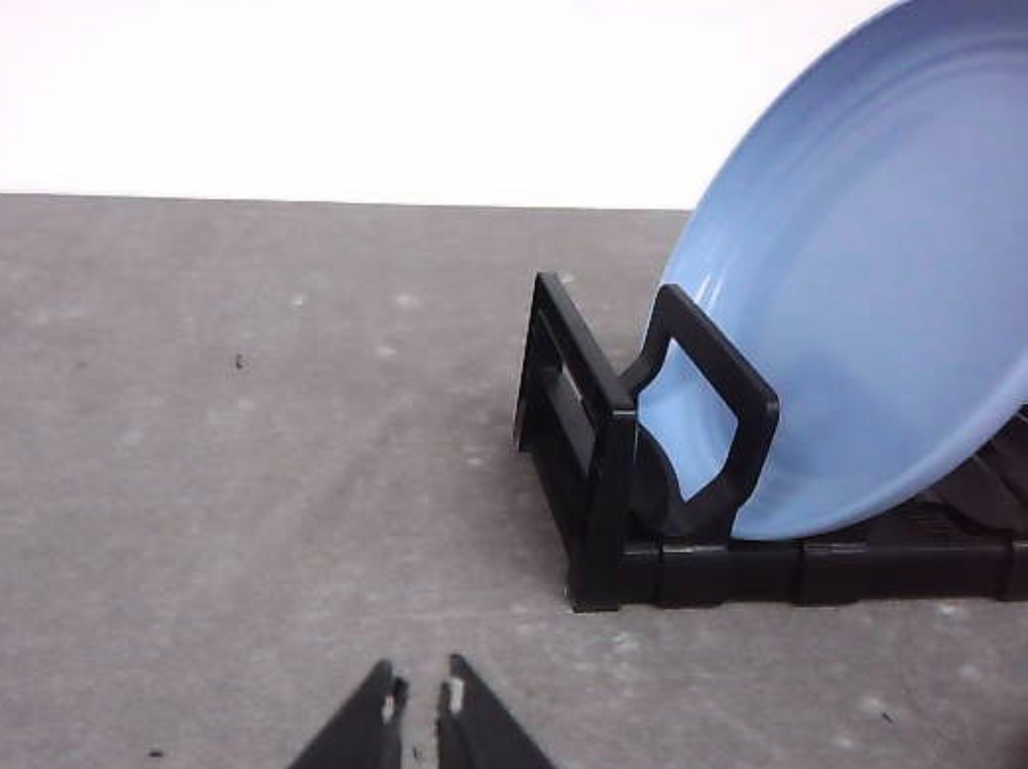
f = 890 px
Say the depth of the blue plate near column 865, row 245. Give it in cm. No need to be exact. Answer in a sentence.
The depth is 33 centimetres.
